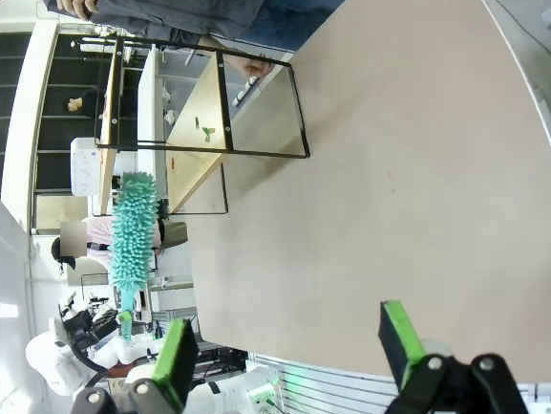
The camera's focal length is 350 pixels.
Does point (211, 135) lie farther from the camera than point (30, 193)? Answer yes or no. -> No.
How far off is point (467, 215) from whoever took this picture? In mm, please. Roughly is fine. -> 350 millimetres.
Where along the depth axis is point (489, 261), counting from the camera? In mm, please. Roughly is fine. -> 325 millimetres.
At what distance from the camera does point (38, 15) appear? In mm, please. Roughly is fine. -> 5406 millimetres.
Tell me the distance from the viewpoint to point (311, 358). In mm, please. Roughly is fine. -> 613 millimetres.
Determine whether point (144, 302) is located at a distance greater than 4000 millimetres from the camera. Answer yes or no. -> No.
